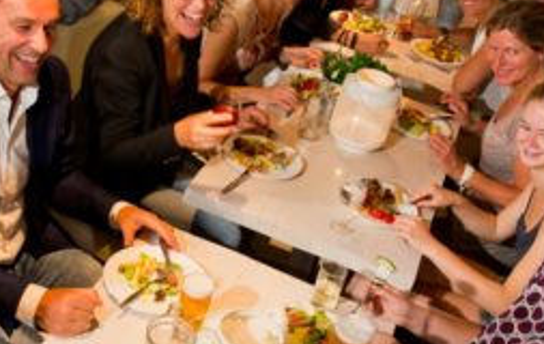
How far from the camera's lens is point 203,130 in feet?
7.29

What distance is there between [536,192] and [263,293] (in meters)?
1.08

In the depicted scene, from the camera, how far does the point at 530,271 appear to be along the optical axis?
2.22 meters

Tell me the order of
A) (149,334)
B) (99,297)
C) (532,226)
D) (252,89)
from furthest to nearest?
(252,89), (532,226), (99,297), (149,334)

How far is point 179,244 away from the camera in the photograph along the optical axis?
1.96m

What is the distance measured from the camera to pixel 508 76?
115 inches

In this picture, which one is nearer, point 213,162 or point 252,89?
point 213,162

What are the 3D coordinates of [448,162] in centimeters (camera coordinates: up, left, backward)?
(3, -61, -277)

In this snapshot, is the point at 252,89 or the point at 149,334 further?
the point at 252,89

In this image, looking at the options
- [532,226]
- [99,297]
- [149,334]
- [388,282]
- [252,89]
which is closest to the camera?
[149,334]

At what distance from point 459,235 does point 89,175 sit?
1.37 metres

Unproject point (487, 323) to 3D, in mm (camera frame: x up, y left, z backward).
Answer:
(-421, -592, -2205)

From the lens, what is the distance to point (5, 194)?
2067mm

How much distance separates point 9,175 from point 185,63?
85 centimetres

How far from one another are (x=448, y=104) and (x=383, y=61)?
0.42 metres

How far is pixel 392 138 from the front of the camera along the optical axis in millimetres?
2832

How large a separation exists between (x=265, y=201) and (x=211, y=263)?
0.35 m

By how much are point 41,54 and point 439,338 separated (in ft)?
4.24

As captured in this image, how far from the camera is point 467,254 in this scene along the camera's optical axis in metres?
2.84

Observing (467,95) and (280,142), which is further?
(467,95)

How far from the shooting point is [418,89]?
11.8ft

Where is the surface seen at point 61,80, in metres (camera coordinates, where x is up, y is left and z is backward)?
(0.26, 0.60, -2.16)

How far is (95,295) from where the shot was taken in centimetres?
167
